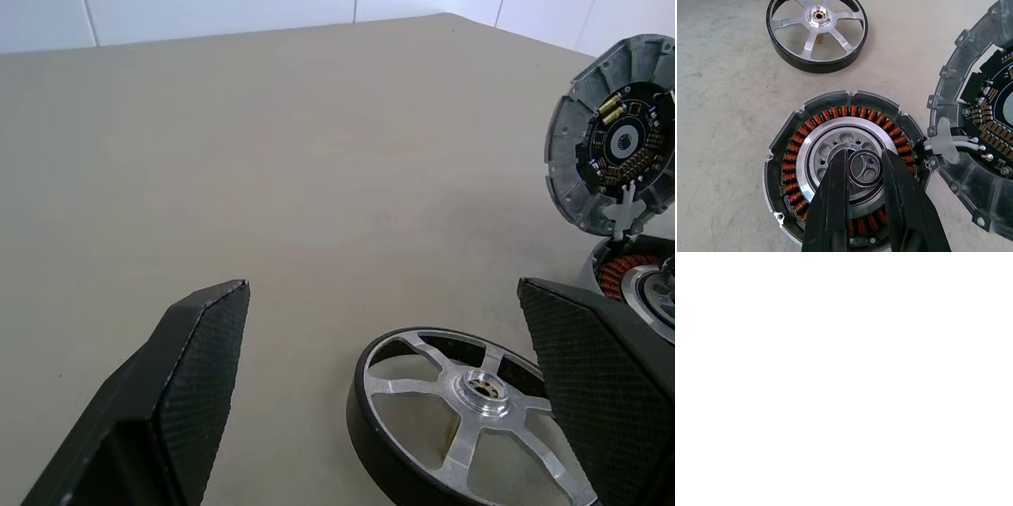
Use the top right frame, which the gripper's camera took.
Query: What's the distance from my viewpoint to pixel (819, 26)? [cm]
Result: roughly 17.1 centimeters
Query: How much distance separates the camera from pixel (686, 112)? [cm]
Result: roughly 15.7 centimeters
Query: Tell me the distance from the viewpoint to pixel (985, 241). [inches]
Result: roughly 4.7 inches
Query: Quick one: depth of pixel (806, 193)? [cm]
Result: roughly 11.0 centimeters
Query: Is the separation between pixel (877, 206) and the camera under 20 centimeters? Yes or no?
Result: yes
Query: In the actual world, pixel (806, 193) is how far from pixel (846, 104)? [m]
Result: roughly 0.059 meters
